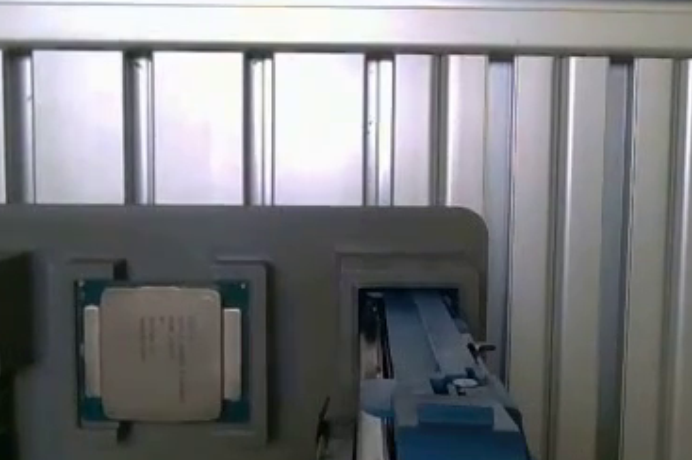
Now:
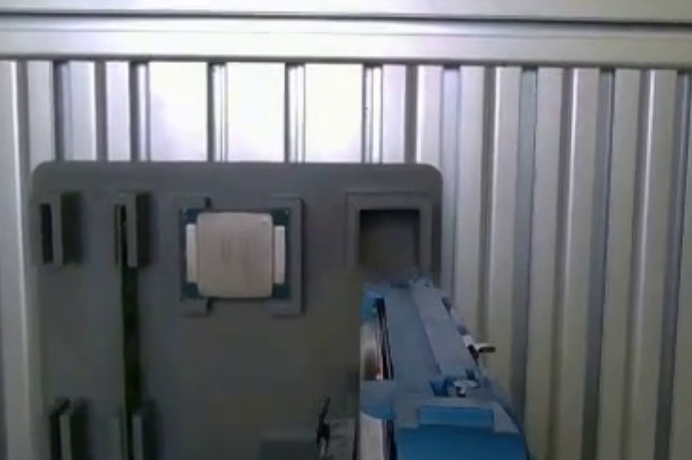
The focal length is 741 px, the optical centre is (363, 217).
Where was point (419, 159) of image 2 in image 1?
[451, 199]
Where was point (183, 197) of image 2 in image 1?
[85, 259]
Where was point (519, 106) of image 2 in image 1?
[604, 118]
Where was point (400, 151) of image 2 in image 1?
[422, 188]
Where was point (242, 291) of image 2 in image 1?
[172, 411]
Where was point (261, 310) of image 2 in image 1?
[204, 435]
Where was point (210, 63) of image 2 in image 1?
[128, 53]
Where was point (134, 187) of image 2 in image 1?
[4, 247]
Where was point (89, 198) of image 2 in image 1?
out of view
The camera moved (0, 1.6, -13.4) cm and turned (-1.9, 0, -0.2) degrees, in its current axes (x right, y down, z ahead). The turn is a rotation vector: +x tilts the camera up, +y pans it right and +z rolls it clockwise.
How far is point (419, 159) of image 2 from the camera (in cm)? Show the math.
Same point in image 1: (451, 199)
Lens distortion: small
Corrected for the turn = (451, 199) rotated by (1.9, 0, 0.2) degrees = (451, 175)
Shift in x = 451 - 419 = 32 px
Pixels from centre = 451 - 363 = 88 px
Depth = (focal length · move right - pixels from centre · move ahead) / shift = (741 · 0 - 88 · (-13.4)) / 32 = (0 - (-1179.2)) / 32 = 1179.2 / 32 = 36.9 cm
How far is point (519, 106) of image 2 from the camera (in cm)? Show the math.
Same point in image 1: (604, 118)
Lens distortion: small
Corrected for the turn = (604, 118) rotated by (1.9, 0, 0.2) degrees = (606, 94)
Shift in x = 606 - 519 = 87 px
Pixels from centre = 606 - 363 = 243 px
Depth = (focal length · move right - pixels from centre · move ahead) / shift = (741 · 0 - 243 · (-13.4)) / 87 = (0 - (-3256.2)) / 87 = 3256.2 / 87 = 37.4 cm
